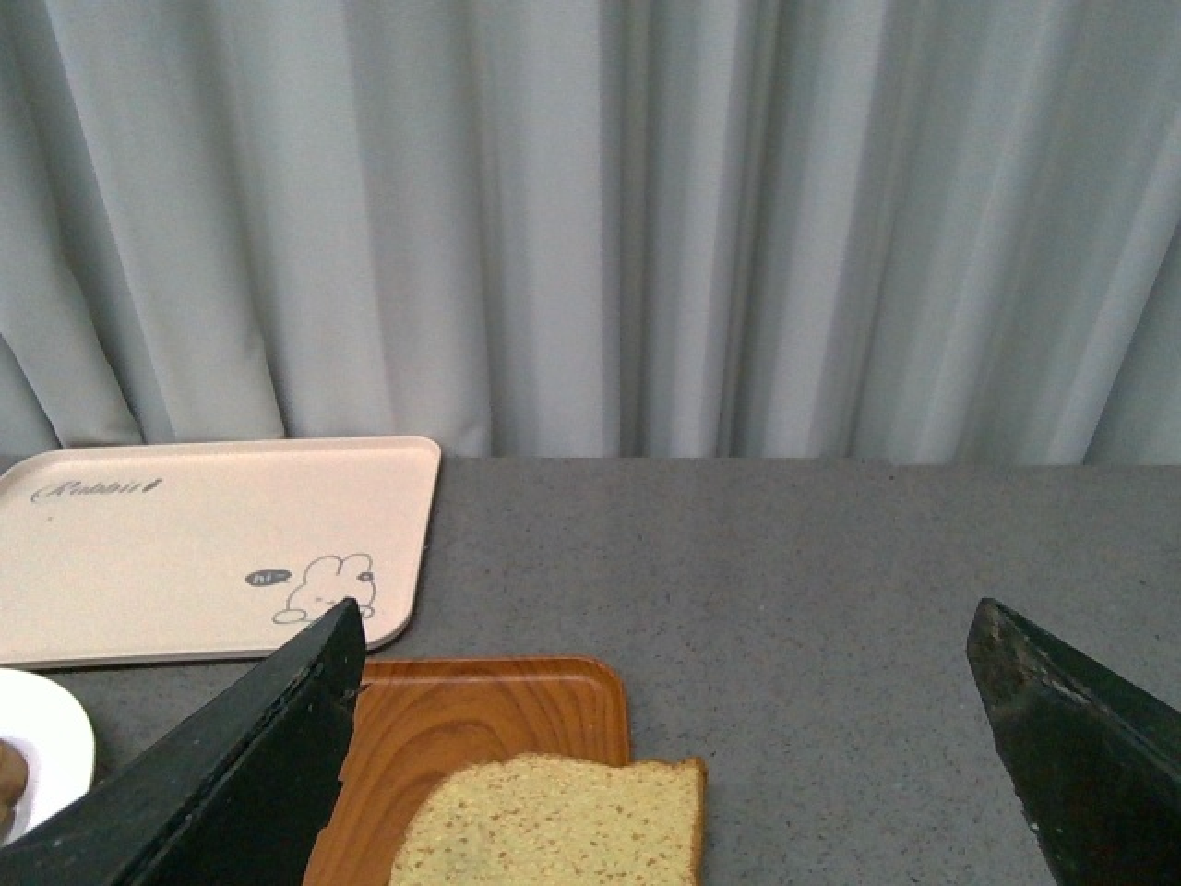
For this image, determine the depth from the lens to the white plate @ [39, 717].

approximately 15.8 inches

